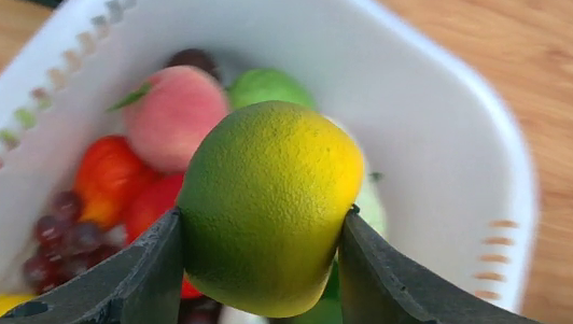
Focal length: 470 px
From this vantage point, how far off is the surface at (492,14)? Use m. Roughly is fine.
I'd estimate 0.56 meters.
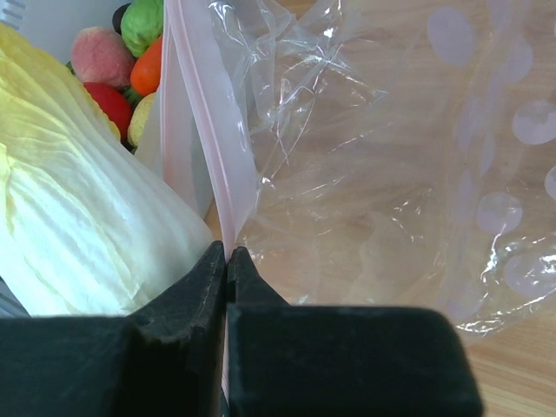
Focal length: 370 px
From this vantage point, how far off is the surface at (117,195)? Use m. Roughly is fine.
I'd estimate 0.14 meters.
